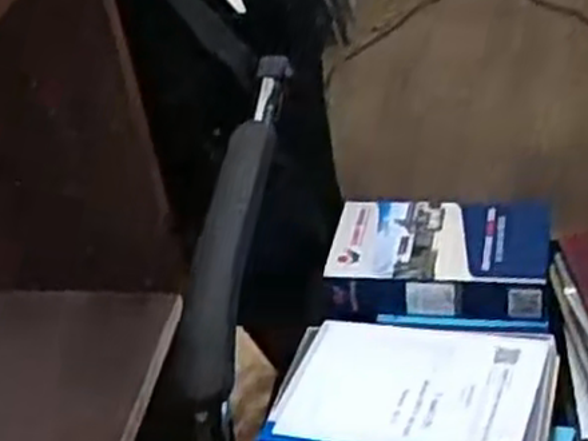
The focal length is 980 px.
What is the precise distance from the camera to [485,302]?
0.878 meters

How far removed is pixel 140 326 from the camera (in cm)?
89.7

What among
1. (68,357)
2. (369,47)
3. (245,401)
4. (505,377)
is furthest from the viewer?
(369,47)

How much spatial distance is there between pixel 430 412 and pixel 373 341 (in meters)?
0.100

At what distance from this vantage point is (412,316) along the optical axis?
907 mm

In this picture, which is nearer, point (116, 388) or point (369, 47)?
point (116, 388)

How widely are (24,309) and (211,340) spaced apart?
175 mm

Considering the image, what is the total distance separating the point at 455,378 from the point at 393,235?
0.215 meters

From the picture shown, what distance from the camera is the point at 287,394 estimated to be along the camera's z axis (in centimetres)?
78.5

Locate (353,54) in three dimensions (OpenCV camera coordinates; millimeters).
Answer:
(149, -417, 2456)

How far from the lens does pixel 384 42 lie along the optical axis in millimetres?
2487

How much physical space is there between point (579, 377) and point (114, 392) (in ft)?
1.364

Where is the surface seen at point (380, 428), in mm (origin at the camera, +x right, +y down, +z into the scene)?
(65, 158, 738)

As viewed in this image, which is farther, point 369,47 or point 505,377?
point 369,47

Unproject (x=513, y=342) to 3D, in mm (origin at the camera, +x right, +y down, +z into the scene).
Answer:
(175, 98, 772)

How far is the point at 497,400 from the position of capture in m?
0.722

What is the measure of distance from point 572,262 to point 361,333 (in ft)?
0.629

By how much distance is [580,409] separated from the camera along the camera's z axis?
79.7cm

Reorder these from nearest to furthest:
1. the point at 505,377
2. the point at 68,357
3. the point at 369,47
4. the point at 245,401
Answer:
the point at 505,377 < the point at 68,357 < the point at 245,401 < the point at 369,47

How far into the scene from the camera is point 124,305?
0.896m

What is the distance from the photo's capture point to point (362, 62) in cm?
248.9

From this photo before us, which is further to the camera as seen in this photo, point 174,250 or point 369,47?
point 369,47

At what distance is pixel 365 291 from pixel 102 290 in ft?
0.799
